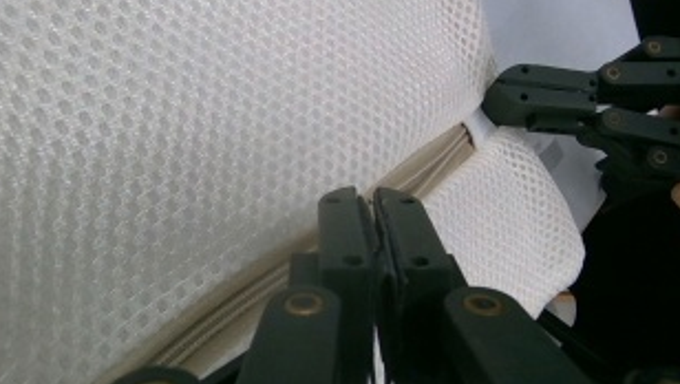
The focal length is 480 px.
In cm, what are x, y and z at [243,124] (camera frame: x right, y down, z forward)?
(-2.6, -1.8, 12.9)

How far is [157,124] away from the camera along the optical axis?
0.116 m

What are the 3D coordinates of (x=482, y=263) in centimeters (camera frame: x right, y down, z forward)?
(5.2, 2.6, 17.7)

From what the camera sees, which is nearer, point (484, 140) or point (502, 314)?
point (502, 314)

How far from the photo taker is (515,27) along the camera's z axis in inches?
9.87

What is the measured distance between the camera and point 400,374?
0.259 feet

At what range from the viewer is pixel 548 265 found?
0.198 metres

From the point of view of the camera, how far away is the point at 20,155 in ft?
0.315

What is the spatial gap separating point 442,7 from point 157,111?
0.394ft

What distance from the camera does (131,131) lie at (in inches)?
4.39

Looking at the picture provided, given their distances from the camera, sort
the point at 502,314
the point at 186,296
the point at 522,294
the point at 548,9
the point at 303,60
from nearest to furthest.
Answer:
the point at 502,314 → the point at 186,296 → the point at 303,60 → the point at 522,294 → the point at 548,9

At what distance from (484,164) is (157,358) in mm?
140

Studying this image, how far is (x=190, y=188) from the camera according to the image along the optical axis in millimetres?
120

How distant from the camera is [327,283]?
0.256ft

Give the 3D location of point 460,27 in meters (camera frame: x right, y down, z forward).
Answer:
(0.046, -0.064, 0.188)

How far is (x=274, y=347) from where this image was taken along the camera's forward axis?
6.1cm

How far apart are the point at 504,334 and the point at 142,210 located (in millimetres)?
85

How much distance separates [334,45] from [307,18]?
0.011 metres

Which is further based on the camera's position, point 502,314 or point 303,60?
point 303,60

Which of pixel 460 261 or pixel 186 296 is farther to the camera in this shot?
pixel 460 261

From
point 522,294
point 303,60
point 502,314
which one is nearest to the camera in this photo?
point 502,314

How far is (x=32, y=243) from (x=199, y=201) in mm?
38

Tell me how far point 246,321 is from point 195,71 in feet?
0.211
